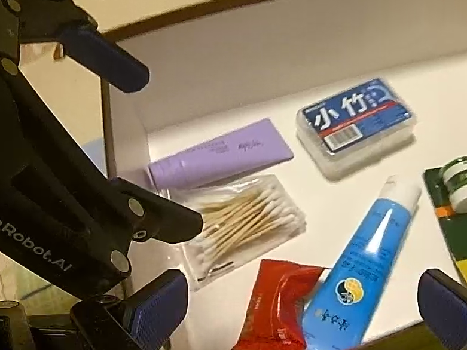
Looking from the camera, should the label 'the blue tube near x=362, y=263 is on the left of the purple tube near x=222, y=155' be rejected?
Yes.
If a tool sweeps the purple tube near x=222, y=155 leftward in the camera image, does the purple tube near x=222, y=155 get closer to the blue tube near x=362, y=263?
No.
